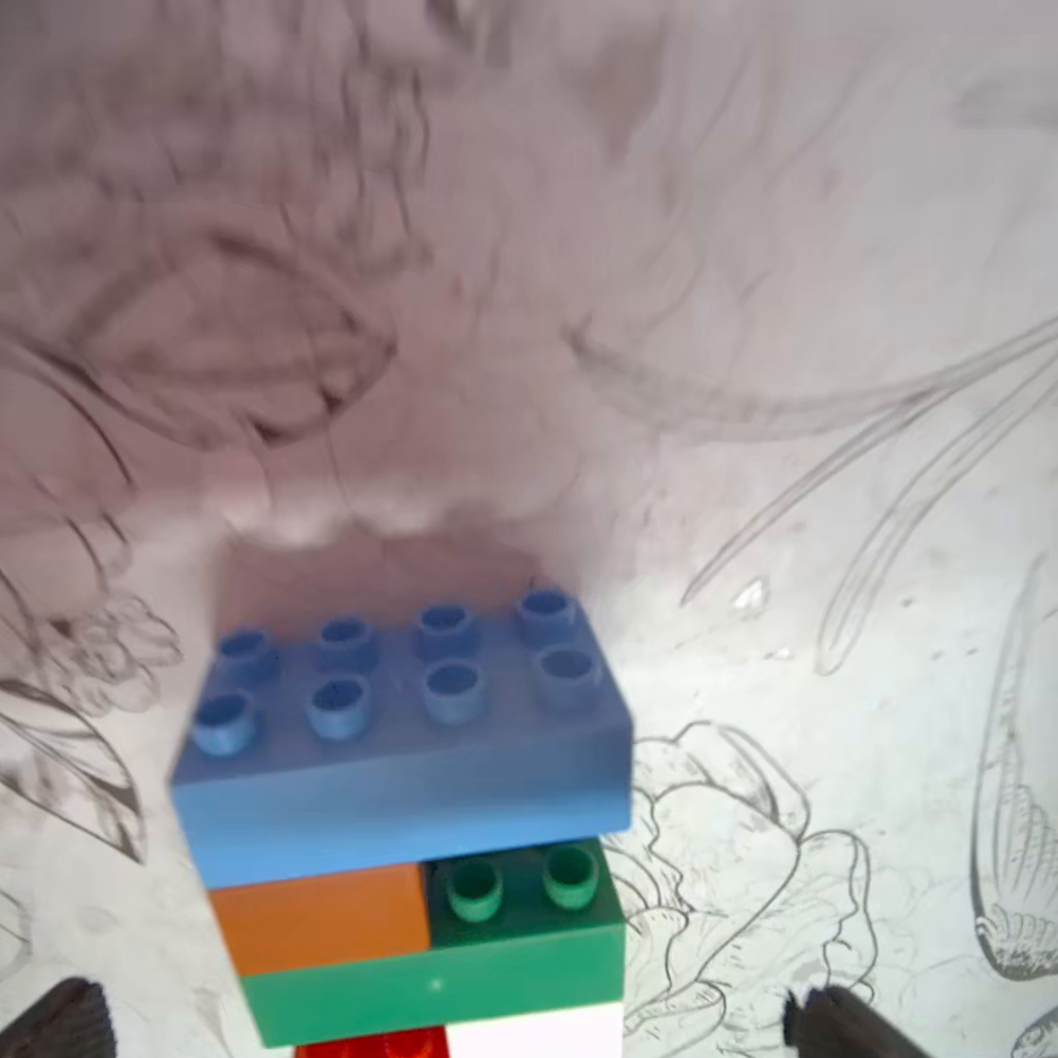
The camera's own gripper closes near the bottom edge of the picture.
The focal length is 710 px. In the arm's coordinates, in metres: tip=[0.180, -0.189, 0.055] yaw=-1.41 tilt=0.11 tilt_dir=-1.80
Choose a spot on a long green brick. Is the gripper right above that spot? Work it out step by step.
Long green brick: at (542, 958)
Where the gripper would land: (444, 883)
Error right in the picture ≈ 0.015 m
Error up in the picture ≈ -0.013 m
Picture right, in the arm's axes = (cos(yaw), sin(yaw)) = (cos(-1.41), sin(-1.41)) = (0.160, -0.987)
Picture up, in the arm's axes = (-sin(yaw), cos(yaw)) = (0.987, 0.160)
Move = error right * picture right + error up * picture up = 0.015 * (0.160, -0.987) + (-0.013) * (0.987, 0.160) = (-0.010, -0.017) m
New position = tip + move = (0.180, -0.189) + (-0.010, -0.017) = (0.170, -0.206) m
Distance to move = sqrt((-0.010)^2 + (-0.017)^2) = 0.01972 m
Lined up (within 0.02 m)? 0.01972 < 0.02, so yes
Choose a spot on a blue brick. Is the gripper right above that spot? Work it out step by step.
Blue brick: at (290, 803)
Where the gripper would land: (444, 883)
Error right in the picture ≈ -0.022 m
Error up in the picture ≈ 0.021 m
Picture right, in the arm's axes = (cos(yaw), sin(yaw)) = (cos(-1.41), sin(-1.41)) = (0.160, -0.987)
Picture up, in the arm's axes = (-sin(yaw), cos(yaw)) = (0.987, 0.160)
Move = error right * picture right + error up * picture up = -0.022 * (0.160, -0.987) + 0.021 * (0.987, 0.160) = (0.017, 0.025) m
New position = tip + move = (0.180, -0.189) + (0.017, 0.025) = (0.197, -0.164) m
Distance to move = sqrt(0.017^2 + 0.025^2) = 0.030 m
Lined up (within 0.02 m)? 0.030 >= 0.02, so no
